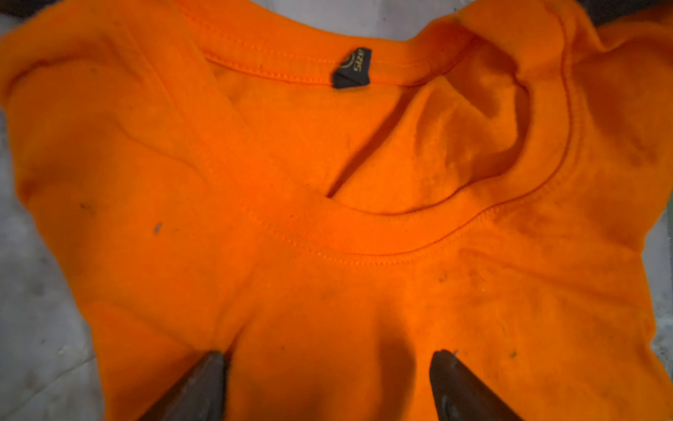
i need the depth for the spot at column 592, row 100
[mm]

That's 106 mm.

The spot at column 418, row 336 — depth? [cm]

It's roughly 10.1 cm from the lens.

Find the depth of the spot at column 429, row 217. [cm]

About 10.7 cm.

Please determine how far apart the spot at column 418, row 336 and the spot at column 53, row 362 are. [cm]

Estimated: 13.1 cm.

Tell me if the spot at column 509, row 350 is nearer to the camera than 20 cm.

yes

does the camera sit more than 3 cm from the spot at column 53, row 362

yes

